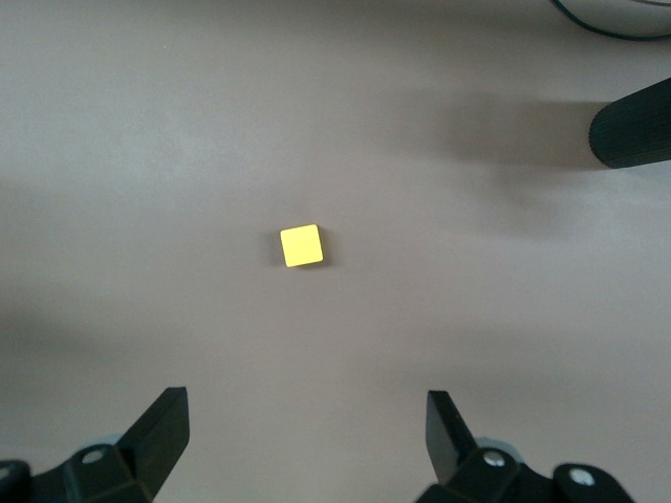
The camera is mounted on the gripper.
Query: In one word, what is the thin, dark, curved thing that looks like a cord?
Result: Cable
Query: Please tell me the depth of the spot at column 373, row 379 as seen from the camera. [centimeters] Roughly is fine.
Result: ~61cm
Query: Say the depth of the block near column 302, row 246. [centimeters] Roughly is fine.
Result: ~55cm
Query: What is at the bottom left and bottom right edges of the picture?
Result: Black gripper fingers
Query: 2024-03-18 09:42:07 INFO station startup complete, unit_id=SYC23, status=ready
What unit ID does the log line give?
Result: SYC23
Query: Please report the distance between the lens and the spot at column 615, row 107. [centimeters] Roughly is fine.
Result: ~53cm
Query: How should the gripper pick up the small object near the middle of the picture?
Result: Centre the fingers over it and close them gently on two opposite sides.
